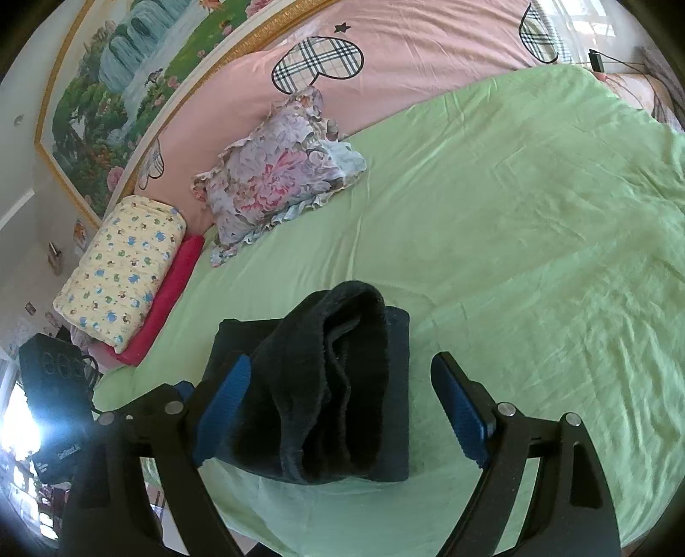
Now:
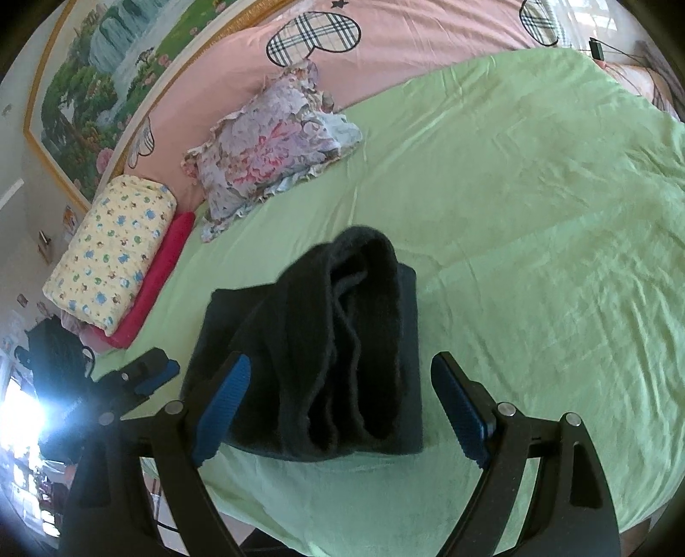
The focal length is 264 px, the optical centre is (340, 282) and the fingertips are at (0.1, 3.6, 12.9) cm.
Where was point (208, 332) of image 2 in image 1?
[216, 359]
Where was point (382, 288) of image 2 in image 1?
[372, 335]
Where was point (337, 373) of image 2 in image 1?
[329, 412]
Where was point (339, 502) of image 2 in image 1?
[333, 521]
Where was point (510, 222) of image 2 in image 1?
[503, 260]
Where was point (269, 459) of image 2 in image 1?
[271, 480]
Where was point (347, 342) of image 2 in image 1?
[339, 385]
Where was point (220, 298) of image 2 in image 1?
[228, 330]
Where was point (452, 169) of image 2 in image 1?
[451, 203]
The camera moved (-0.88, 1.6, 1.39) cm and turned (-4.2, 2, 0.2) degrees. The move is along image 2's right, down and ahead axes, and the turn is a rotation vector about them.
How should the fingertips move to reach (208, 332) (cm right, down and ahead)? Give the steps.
Same point in image 1: (216, 359)
Lens distortion: too large to triangulate
Estimated depth ≈ 24.6 cm
Right of the camera ≈ -13.7 cm
Down from the camera ≈ 5.2 cm
From the fingertips = (right, down, depth) - fingertips = (-13.7, 5.2, 24.6) - (0.1, 3.6, 12.9) = (-13.8, 1.6, 11.7) cm
Between the fingers? no
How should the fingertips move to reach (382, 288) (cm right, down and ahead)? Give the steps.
Same point in image 1: (372, 335)
Lens distortion: small
With the camera's turn undone = (372, 335) rotated by (4.2, -2, -0.2) degrees = (363, 315)
Shift in y = 315 - 288 = 27 px
Pixels from centre = 315 - 282 = 33 px
Depth = (focal length × move down - pixels from centre × move ahead) / shift = (264 × 1.6 - 33 × 1.39) / 27 = (422.4 - 45.87) / 27 = 376.53 / 27 = 13.9 cm
Right of the camera = (x - centre x) × depth / focal length = (382 - 340) × 13.9 / 264 = 2.2 cm
Down from the camera = (y - centre y) × depth / focal length = (288 - 282) × 13.9 / 264 = 0.3 cm
From the fingertips = (right, down, depth) - fingertips = (2.2, 0.3, 13.9) - (0.1, 3.6, 12.9) = (2.1, -3.3, 1.0) cm
Between the fingers? no
